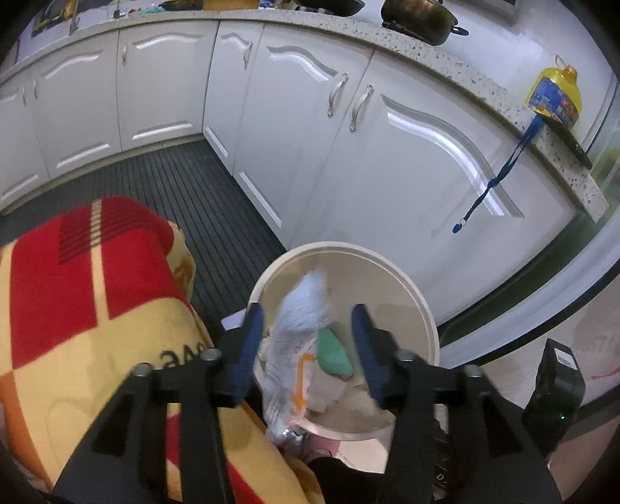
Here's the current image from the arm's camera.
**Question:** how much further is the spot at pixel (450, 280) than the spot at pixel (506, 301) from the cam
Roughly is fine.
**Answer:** roughly 0.09 metres

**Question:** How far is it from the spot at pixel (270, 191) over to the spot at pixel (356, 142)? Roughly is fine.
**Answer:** roughly 0.40 metres

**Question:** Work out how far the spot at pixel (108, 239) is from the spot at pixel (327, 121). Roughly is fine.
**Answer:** roughly 0.49 metres

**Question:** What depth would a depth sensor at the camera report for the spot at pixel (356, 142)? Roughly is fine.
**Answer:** roughly 0.45 metres

